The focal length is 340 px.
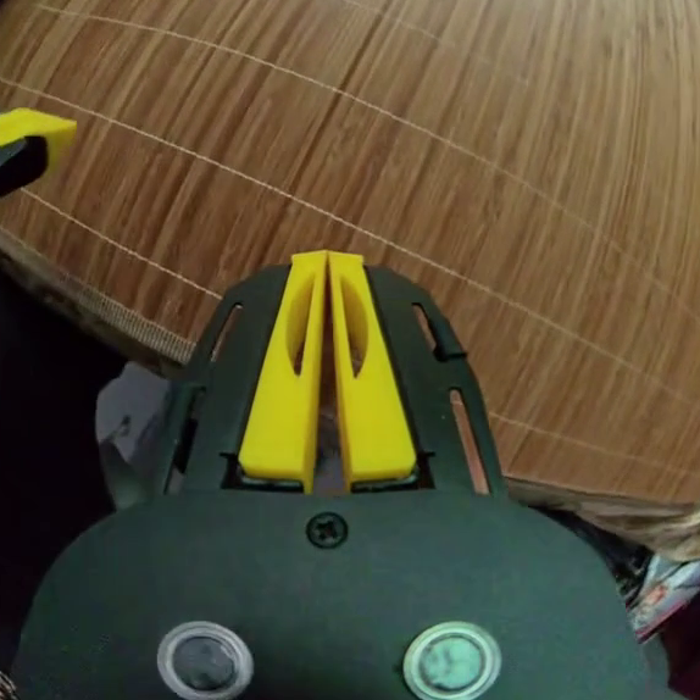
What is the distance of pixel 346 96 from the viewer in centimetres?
17.8

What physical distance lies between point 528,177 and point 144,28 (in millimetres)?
313

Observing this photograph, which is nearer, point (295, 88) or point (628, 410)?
point (295, 88)

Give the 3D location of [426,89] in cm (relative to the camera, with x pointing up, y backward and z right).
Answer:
(17.1, -18.0, 5.4)

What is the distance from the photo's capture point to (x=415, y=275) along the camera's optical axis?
21.1cm

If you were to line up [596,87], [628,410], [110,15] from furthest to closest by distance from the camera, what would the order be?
[628,410]
[596,87]
[110,15]

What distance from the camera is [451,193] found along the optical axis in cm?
19.9

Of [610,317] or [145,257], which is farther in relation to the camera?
[610,317]

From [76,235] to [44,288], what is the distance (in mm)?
65

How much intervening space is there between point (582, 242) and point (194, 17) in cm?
34.1

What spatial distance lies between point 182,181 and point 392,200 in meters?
0.138

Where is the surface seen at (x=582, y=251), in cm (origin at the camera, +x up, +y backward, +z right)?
(6.5, -21.7, 17.8)

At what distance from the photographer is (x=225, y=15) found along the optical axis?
152 mm

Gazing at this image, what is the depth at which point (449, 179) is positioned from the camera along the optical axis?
0.197 m

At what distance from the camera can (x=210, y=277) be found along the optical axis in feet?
0.664

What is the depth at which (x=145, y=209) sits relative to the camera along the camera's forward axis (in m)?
0.187

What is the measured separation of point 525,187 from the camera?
201 mm

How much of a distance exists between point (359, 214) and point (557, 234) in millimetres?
148

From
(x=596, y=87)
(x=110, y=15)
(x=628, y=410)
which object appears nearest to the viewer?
(x=110, y=15)

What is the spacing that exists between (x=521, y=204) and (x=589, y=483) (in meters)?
0.272

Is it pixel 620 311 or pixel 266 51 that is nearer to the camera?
pixel 266 51

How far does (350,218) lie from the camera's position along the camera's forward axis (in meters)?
0.199

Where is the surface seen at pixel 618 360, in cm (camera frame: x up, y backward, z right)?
(-2.2, -24.7, 23.3)
